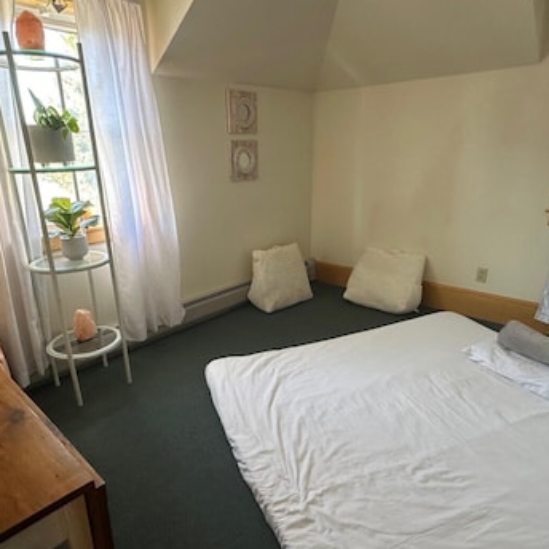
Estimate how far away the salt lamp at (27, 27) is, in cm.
175.4
